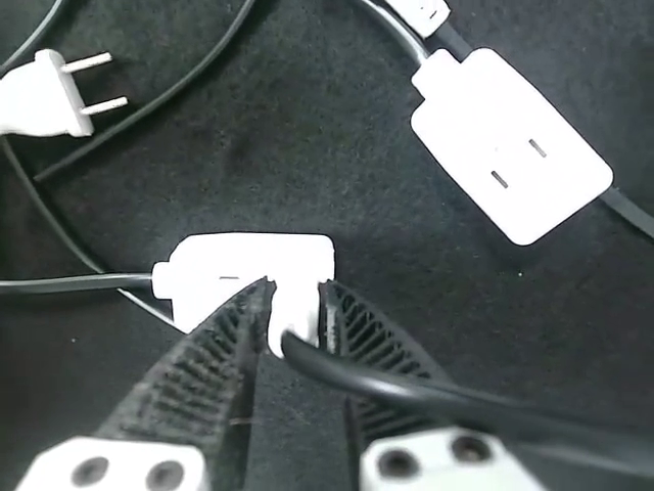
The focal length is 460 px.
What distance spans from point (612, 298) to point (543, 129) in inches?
2.28

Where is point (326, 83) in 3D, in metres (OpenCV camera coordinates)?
(0.002, -0.044, 0.131)

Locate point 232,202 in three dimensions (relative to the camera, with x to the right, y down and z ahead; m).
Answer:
(-0.027, -0.011, 0.142)

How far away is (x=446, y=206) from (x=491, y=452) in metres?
0.08

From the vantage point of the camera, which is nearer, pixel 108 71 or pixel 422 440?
pixel 422 440

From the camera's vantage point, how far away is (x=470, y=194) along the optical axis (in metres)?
0.13

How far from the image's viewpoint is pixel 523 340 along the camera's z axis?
150 mm

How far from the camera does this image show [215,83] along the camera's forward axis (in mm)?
133

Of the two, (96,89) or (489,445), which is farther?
(96,89)

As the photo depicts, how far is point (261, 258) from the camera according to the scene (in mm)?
134

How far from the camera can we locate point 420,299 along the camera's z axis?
0.486 ft

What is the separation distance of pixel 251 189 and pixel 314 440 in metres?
0.09

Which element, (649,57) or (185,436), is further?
(649,57)

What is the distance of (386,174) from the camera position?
13.8 centimetres

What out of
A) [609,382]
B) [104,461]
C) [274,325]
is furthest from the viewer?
[609,382]

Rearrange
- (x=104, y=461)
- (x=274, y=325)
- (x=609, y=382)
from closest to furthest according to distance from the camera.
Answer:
(x=104, y=461), (x=274, y=325), (x=609, y=382)

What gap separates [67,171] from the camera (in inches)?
5.57

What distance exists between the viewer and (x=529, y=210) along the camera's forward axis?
0.13 metres

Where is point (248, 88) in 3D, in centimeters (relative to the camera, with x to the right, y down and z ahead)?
(-2.1, -4.3, 13.3)

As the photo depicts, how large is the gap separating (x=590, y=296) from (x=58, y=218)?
0.547 ft

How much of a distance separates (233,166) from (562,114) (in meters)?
0.10

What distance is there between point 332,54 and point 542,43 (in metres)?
0.06

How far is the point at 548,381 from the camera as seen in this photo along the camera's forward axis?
152mm
